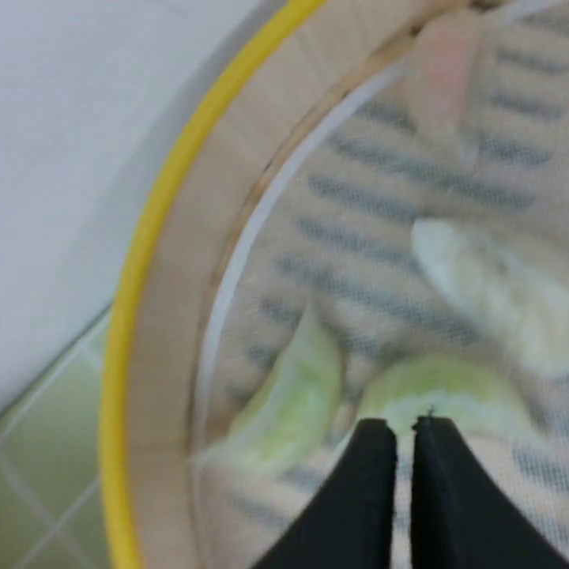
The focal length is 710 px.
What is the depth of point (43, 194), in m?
0.175
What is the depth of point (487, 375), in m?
0.205
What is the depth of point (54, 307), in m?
0.214
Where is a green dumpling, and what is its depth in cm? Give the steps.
Location: (447, 394)
Edge pixels: (362, 395), (523, 400)
Size in the image = √((523 − 362)² + (400 − 395)²) = 161 px
Real size ≈ 4.6 cm
Distance from the camera = focal length × real size ÷ size in the image = 710 × 4.6 ÷ 161 = 20.3 cm
